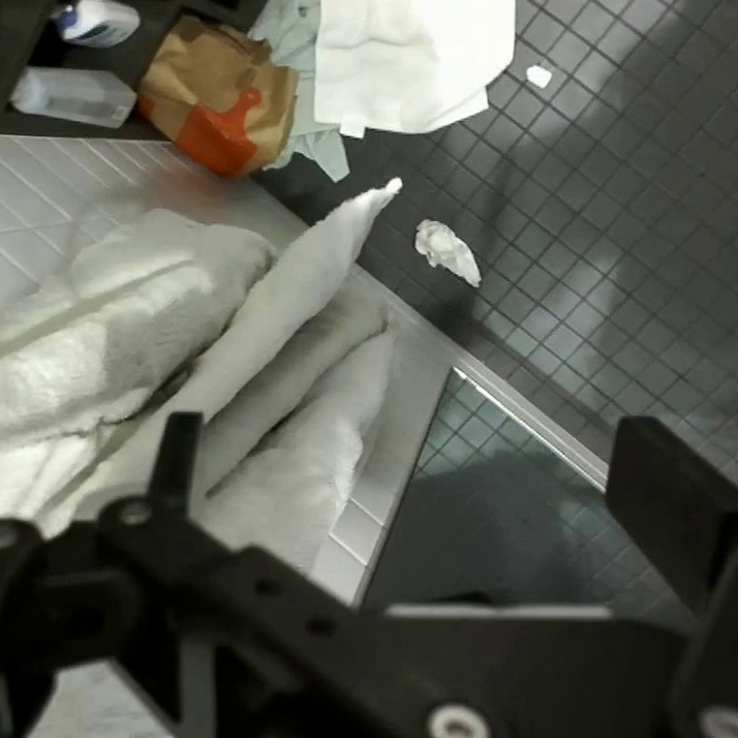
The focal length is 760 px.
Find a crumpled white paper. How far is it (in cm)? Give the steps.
Pixel: (447, 253)
Endpoints: (418, 225), (479, 285)
Size in pixels = sqrt((479 - 418)^2 + (285 - 225)^2) = 86 px
True size: about 16.2 cm
Depth = focal length * true size / size in pixels = 760 * 16.2 / 86 = 143.2 cm
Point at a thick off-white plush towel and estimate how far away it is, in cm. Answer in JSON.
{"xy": [52, 367], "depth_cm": 30.3}
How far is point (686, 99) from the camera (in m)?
1.231
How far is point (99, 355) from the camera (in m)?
0.331
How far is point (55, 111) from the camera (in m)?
0.946
